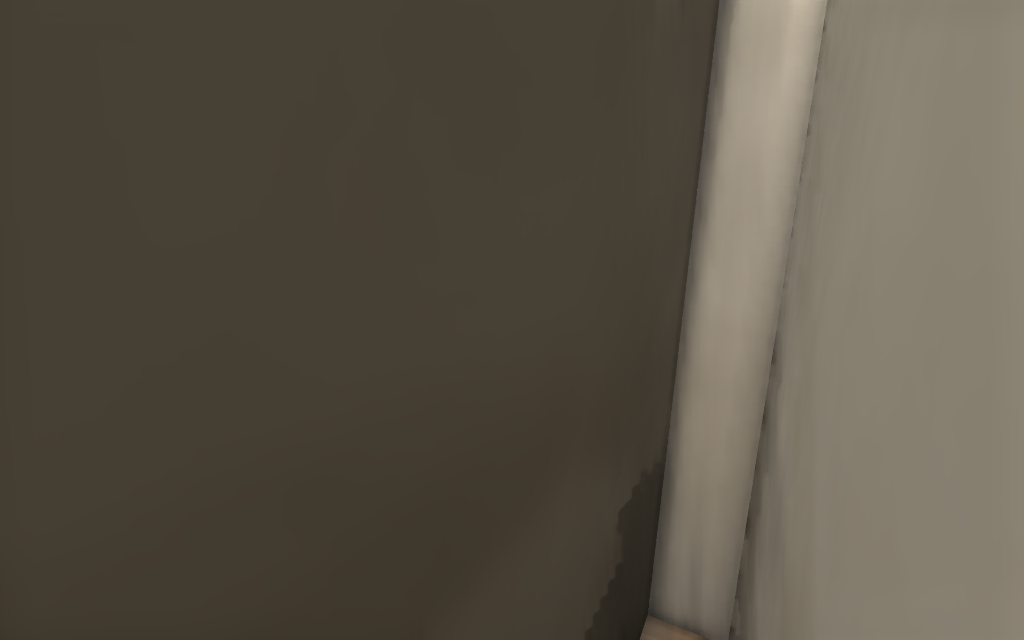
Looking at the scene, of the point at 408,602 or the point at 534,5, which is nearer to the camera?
the point at 408,602

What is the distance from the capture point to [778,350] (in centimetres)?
50.8

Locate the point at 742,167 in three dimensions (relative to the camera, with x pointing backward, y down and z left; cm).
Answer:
(-64.0, -20.0, -30.2)

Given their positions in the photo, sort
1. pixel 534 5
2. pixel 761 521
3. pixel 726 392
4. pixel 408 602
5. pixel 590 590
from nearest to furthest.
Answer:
pixel 408 602 < pixel 534 5 < pixel 761 521 < pixel 590 590 < pixel 726 392

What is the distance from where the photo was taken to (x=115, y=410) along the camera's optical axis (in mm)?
86

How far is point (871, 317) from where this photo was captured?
11.0cm

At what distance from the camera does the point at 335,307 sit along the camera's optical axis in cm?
12.7

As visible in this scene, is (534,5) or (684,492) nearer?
(534,5)

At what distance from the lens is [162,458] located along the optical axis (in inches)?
3.69

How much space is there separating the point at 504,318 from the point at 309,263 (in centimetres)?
10.5

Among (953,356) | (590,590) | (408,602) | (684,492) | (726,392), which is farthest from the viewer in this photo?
(684,492)

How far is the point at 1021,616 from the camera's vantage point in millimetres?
40

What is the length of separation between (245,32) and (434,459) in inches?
5.39

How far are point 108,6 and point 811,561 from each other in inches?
7.90

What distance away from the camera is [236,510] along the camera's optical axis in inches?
4.29

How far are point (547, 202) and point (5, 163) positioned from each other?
0.192 meters

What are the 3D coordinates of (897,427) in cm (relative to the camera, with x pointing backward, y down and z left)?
(-8.0, 1.8, -6.3)

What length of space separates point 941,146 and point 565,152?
0.183m

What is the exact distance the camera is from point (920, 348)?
7.4 cm

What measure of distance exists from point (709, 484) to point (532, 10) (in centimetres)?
69.8

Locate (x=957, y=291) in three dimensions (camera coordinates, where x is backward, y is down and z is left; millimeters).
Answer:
(-63, -4, -58)

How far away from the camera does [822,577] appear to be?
121 millimetres

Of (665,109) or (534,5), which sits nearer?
(534,5)
